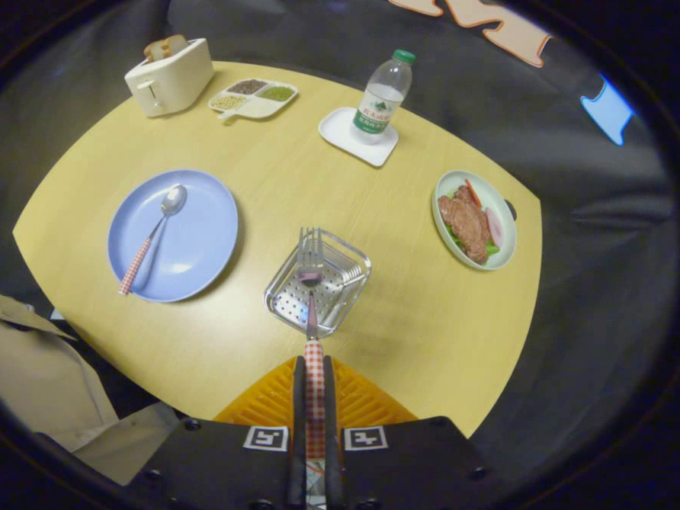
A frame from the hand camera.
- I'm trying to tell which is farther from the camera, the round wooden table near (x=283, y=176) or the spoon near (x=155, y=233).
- The round wooden table.
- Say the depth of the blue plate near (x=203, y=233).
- 31.4 cm.
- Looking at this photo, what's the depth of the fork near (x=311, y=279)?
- 20.3 cm.
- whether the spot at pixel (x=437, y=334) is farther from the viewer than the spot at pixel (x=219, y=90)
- No.
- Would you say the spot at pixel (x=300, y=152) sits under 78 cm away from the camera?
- Yes.
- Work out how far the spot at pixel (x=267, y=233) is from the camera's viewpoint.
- 34.2 cm.
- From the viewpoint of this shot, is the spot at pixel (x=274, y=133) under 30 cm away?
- No.
